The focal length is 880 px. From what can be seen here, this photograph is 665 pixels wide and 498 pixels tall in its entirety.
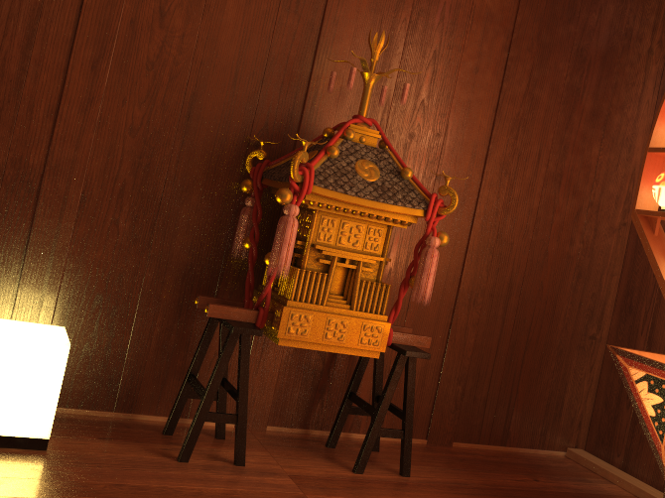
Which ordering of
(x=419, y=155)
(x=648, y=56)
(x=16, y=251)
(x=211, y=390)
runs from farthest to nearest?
(x=648, y=56) > (x=419, y=155) > (x=16, y=251) > (x=211, y=390)

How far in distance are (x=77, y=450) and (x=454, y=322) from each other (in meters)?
1.53

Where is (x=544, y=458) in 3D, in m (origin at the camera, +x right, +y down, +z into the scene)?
(0.92, 0.91, 3.76)

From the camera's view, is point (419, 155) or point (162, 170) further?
point (419, 155)

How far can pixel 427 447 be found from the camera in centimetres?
358

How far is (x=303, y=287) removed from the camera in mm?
2894

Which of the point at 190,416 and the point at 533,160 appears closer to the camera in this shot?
the point at 190,416

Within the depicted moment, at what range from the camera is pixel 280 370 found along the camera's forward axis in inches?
134

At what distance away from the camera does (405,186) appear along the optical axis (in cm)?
295

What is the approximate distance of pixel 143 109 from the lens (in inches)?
124

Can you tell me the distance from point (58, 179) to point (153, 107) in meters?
0.39

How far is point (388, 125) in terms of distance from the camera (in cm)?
344

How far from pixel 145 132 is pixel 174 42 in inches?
13.0

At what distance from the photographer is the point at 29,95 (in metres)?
3.02

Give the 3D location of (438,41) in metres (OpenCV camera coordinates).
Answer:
(0.42, -0.83, 3.47)

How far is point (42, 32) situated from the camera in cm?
301

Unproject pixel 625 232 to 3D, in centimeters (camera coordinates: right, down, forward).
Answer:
(134, -7, 388)

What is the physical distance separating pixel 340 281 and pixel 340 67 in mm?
871

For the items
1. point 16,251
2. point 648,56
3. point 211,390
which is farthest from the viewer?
point 648,56

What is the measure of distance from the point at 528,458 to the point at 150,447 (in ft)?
5.32

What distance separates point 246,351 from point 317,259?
37 cm

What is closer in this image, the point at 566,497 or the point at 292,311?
the point at 292,311

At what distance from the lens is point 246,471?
2.86m
